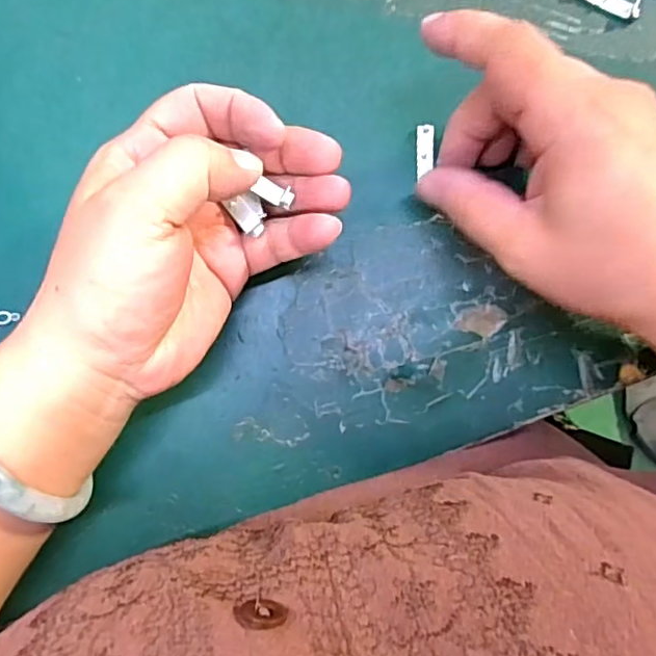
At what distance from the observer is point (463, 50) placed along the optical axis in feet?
0.716

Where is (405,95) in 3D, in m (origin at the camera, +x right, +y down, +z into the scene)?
(0.034, -0.102, 0.276)

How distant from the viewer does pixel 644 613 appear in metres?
0.154

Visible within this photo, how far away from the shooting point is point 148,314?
7.54 inches

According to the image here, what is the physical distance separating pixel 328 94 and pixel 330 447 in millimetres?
156

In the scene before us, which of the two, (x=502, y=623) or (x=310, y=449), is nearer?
(x=502, y=623)

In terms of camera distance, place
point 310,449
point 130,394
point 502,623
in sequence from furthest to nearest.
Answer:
point 310,449, point 130,394, point 502,623

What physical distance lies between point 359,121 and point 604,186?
0.117 meters

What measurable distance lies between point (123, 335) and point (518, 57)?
0.155 m

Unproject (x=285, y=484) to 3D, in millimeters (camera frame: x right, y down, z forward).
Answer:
(-19, 68, 265)

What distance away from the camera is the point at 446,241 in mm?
275

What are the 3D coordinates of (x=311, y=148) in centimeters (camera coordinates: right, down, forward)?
(-0.7, -6.6, 22.9)

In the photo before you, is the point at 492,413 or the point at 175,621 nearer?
the point at 175,621

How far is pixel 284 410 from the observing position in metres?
0.267

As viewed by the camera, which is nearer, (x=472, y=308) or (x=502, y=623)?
(x=502, y=623)

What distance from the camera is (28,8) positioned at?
0.896 feet

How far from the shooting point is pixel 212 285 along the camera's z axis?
0.233 m

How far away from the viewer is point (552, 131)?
0.201m

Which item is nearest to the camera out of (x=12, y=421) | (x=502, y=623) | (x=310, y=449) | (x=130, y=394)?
(x=502, y=623)

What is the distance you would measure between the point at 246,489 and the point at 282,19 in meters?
0.209

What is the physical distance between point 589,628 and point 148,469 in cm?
18.2

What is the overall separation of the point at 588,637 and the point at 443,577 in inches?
1.44

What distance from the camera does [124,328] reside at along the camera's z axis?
19.0 centimetres
